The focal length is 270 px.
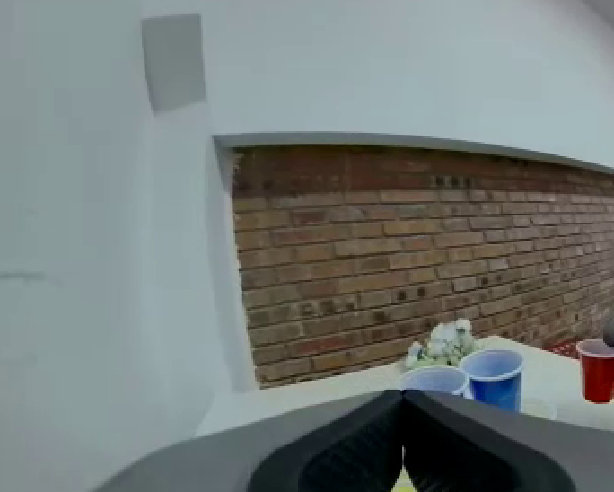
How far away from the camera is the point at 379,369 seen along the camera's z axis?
63.2 centimetres

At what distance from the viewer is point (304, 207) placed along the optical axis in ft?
2.926

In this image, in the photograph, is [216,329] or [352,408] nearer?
[352,408]

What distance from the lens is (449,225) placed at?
36.04 inches

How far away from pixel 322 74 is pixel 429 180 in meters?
0.527

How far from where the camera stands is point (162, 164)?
67.7 cm

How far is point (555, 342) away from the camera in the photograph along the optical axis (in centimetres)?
89.0

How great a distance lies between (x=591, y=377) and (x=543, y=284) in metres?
1.005

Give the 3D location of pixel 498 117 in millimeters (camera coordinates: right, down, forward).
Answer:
(683, -511, 798)

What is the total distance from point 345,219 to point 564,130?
3.687 ft

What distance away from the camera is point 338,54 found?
2.519 ft

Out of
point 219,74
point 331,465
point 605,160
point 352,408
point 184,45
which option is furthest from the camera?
point 605,160

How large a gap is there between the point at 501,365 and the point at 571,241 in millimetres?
1342

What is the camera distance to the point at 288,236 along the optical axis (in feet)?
2.887

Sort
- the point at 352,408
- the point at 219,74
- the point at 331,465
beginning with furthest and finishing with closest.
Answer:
the point at 219,74 > the point at 352,408 > the point at 331,465

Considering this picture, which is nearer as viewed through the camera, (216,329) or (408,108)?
(216,329)

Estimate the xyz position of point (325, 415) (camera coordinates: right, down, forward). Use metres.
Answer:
(0.003, 0.057, 0.084)

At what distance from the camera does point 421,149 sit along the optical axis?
0.937m

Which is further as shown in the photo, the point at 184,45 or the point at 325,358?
the point at 325,358

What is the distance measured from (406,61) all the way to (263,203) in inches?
26.42

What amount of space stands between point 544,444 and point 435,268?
0.940 meters

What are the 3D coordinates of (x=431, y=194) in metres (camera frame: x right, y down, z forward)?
(0.452, -0.199, 0.924)

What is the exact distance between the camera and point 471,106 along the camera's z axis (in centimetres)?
79.2
